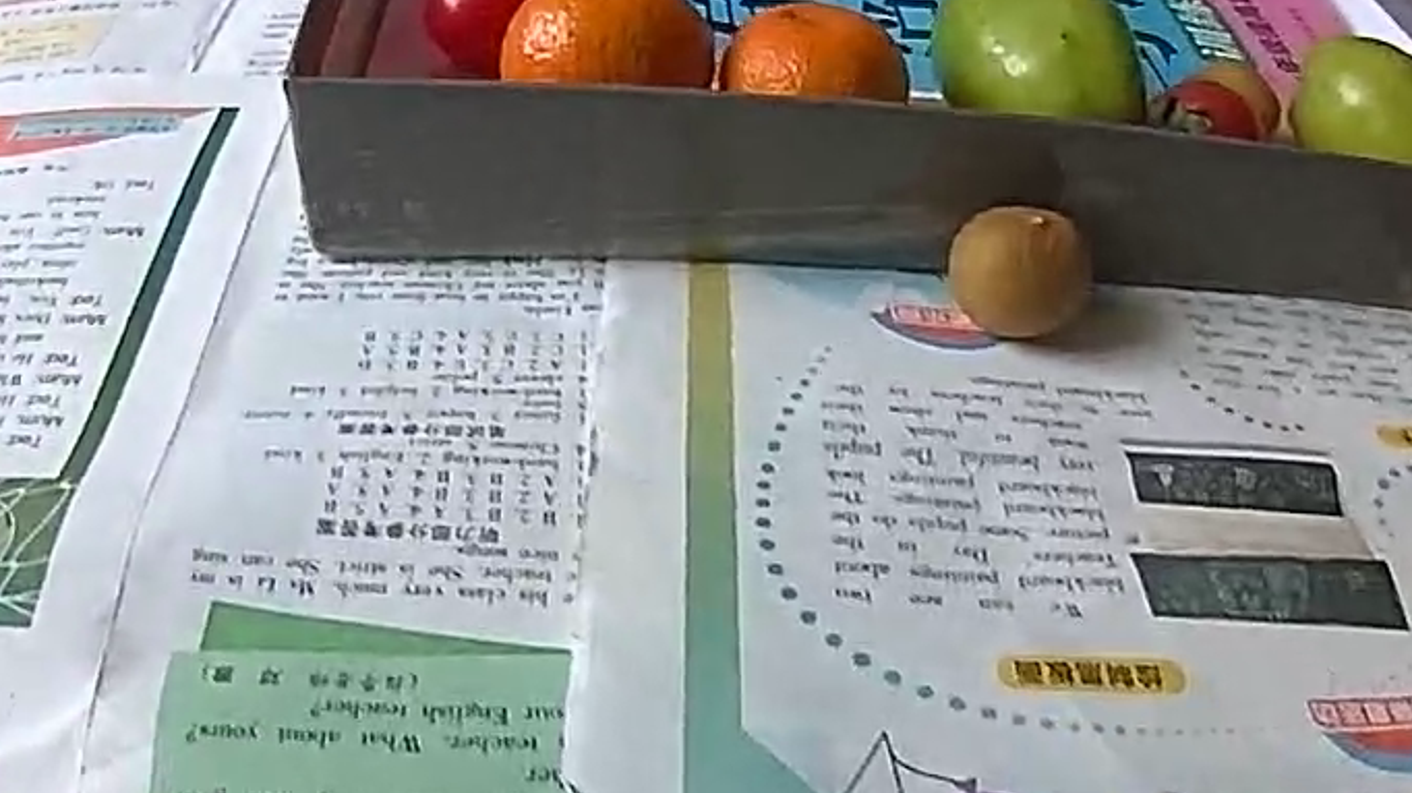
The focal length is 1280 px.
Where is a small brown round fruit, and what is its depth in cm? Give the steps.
Pixel: (1015, 257)
Opposite edges: (949, 272), (1090, 272)
Size in pixels = 1090 - 949 = 141 px
Physical size ≈ 2.7 cm
Depth = focal length × physical size / size in pixels = 1280 × 2.7 / 141 = 24.5 cm
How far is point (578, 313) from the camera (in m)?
0.240
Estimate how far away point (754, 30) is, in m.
0.246
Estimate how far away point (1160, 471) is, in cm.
22.4
